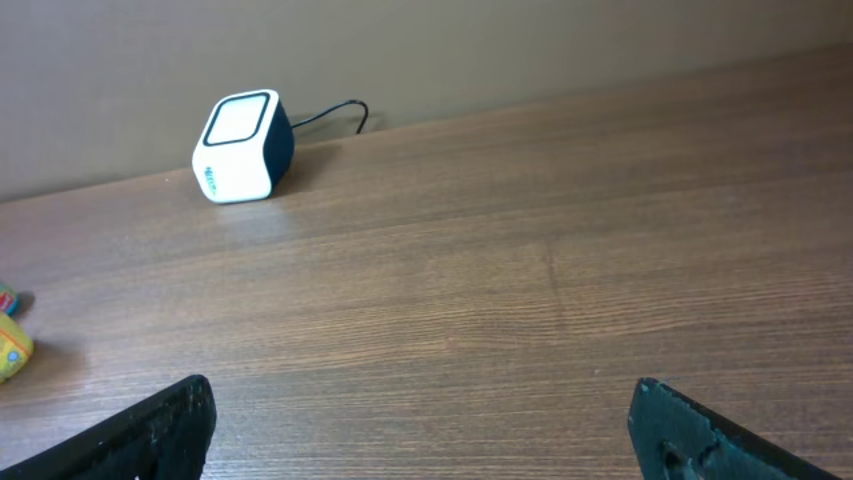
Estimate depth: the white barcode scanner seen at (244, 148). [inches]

Roughly 18.4 in from the viewpoint.

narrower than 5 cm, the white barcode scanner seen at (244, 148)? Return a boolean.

False

